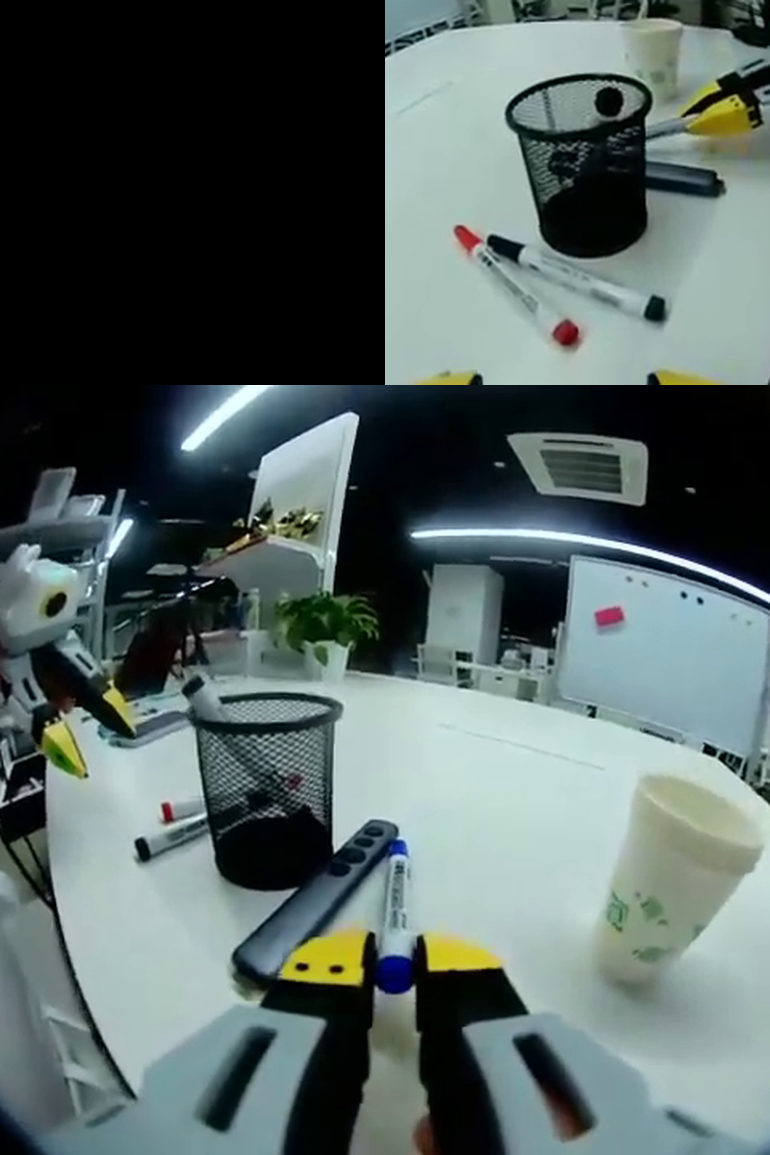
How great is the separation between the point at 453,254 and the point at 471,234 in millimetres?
23

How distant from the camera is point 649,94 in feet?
0.68

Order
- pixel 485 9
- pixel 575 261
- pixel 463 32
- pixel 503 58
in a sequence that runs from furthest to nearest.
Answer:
pixel 485 9, pixel 463 32, pixel 503 58, pixel 575 261

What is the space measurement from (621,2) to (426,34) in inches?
54.36

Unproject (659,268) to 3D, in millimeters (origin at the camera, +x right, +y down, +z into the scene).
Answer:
(54, 49, 224)

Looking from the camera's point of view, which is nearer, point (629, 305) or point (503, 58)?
point (629, 305)

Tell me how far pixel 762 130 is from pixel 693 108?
99 millimetres

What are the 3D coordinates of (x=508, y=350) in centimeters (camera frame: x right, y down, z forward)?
(-4.0, 9.2, 18.9)

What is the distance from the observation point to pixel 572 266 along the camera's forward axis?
0.24 meters

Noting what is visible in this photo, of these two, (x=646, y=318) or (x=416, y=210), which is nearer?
(x=646, y=318)

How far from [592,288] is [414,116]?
0.44 meters

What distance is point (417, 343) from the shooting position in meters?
0.20

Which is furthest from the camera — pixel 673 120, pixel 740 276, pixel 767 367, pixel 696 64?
pixel 696 64

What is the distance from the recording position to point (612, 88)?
234 millimetres

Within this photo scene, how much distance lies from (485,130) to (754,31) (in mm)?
597

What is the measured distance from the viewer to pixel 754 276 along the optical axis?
20.6cm

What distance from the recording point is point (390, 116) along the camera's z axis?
52.4 centimetres

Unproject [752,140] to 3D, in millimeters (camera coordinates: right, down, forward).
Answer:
(180, -54, 329)

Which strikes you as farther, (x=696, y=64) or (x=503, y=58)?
(x=503, y=58)

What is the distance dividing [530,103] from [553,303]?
0.13 m

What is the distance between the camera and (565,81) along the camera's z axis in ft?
0.80

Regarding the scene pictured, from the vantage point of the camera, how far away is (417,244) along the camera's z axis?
27.1 cm

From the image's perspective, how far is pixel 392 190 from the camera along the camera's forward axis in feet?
1.12
